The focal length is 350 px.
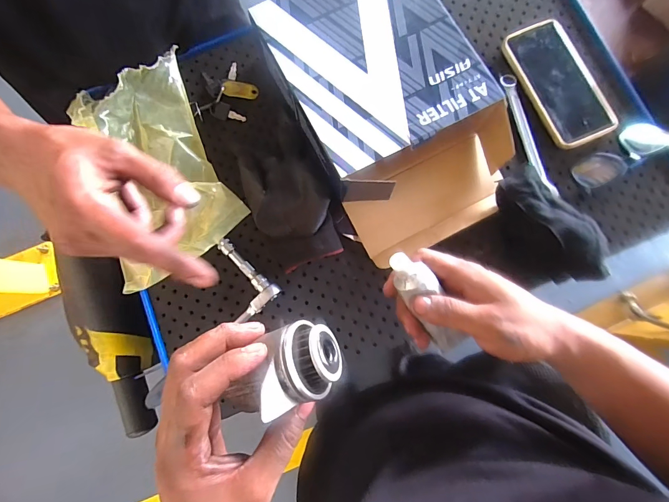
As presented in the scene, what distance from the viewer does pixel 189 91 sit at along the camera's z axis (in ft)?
1.489

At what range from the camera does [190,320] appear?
42.6 centimetres

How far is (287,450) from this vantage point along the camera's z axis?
0.223m

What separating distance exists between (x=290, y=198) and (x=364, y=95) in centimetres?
14.2

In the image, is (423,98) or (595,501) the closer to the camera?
(595,501)

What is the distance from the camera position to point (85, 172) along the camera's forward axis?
0.232 meters

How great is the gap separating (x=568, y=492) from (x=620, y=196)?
0.358 metres

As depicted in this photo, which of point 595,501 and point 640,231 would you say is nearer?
point 595,501

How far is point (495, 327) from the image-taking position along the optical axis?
27.3 cm

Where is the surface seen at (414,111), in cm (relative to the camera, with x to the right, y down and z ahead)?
(8.3, -14.6, 36.7)

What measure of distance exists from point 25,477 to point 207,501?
190.8 cm

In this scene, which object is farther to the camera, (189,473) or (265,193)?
(265,193)

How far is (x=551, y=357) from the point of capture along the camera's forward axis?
27.3 cm

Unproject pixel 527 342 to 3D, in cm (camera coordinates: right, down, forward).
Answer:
(14.5, 6.8, 27.1)

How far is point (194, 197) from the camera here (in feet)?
0.864

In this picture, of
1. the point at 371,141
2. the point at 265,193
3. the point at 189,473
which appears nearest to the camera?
the point at 189,473

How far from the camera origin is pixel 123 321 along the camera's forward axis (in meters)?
0.427

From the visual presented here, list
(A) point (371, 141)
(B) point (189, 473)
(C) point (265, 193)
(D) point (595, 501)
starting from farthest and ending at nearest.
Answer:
1. (C) point (265, 193)
2. (A) point (371, 141)
3. (D) point (595, 501)
4. (B) point (189, 473)

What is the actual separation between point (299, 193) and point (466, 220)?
0.646 feet

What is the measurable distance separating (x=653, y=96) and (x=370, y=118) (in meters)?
0.581

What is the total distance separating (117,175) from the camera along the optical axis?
9.82 inches

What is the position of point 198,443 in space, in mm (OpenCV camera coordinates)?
(-76, 107, 198)

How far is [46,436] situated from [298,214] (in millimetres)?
1834
